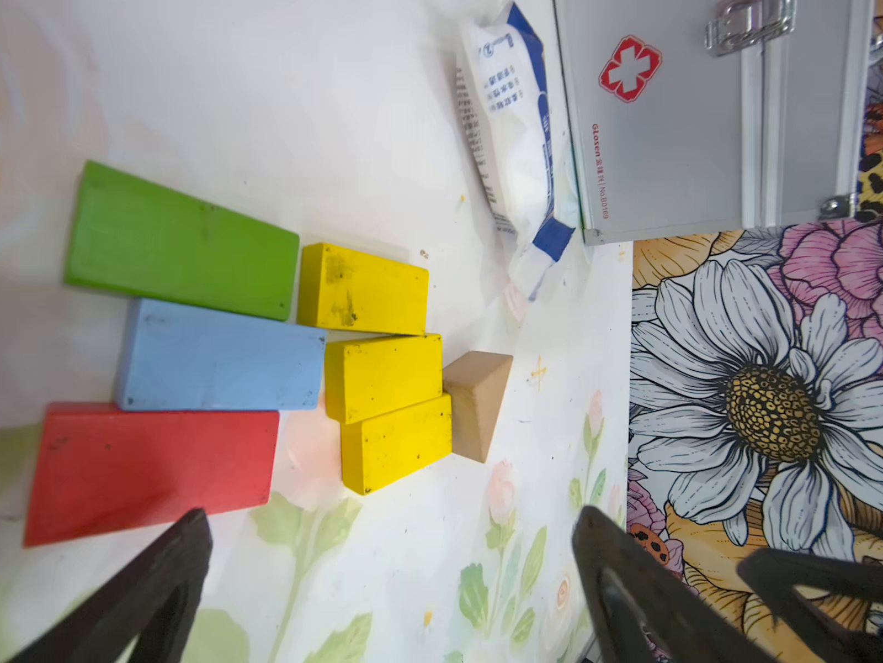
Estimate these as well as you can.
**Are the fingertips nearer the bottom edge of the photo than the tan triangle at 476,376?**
Yes.

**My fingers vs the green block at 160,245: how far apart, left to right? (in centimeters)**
For the green block at 160,245: 6.7 centimetres left.

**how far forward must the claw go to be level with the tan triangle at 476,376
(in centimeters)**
Something like 10.0 centimetres.

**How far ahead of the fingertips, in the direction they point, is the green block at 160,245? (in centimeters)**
The green block at 160,245 is 4.2 centimetres ahead.

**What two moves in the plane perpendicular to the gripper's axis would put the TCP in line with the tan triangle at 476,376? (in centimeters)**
Go 4.2 centimetres right and 2.4 centimetres down.

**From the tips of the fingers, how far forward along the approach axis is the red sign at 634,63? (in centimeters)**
That'd be 26.3 centimetres.

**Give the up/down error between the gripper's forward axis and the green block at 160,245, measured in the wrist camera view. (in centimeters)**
Around 5.8 centimetres up, I think.

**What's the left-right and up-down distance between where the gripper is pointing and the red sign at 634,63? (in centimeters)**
Move 17.7 centimetres right and 12.3 centimetres up.

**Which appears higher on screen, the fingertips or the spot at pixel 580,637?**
The fingertips are higher in the photo.

